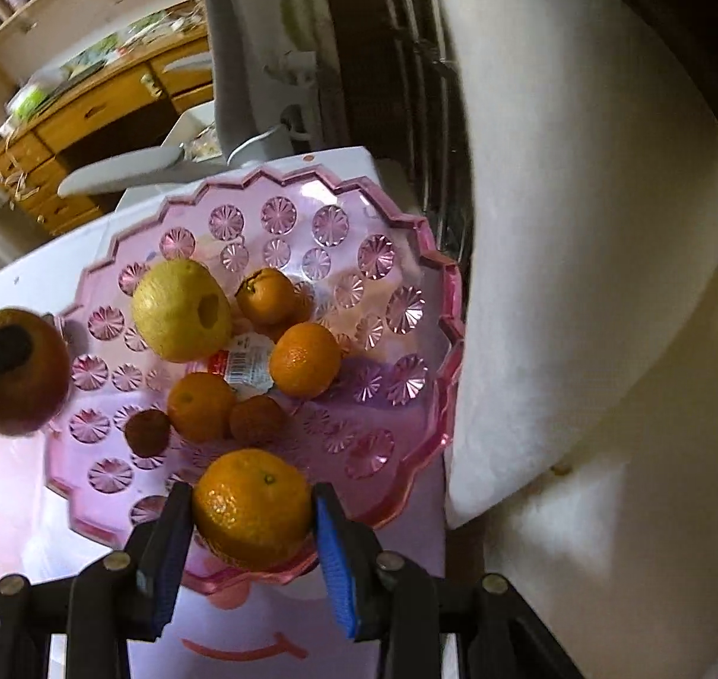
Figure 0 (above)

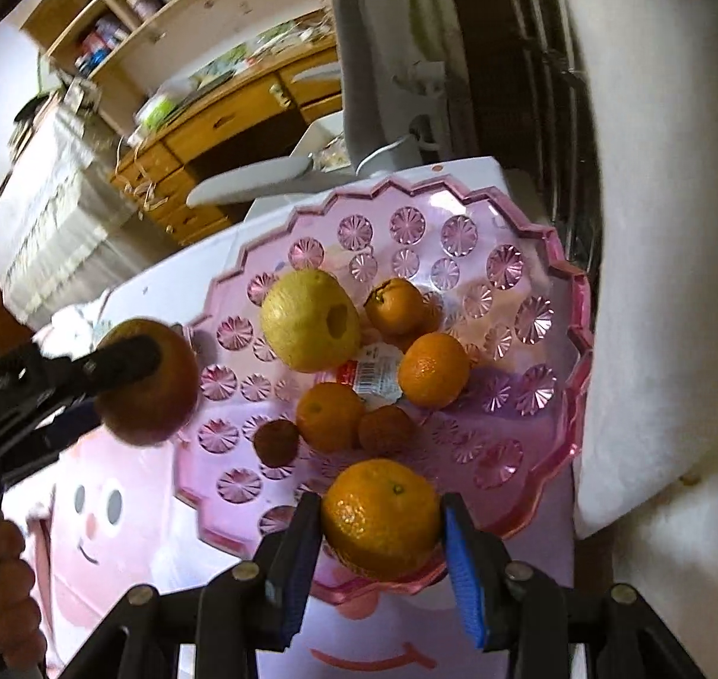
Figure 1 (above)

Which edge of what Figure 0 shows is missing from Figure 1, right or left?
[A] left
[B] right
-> B
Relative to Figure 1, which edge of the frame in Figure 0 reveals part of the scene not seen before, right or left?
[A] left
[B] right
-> B
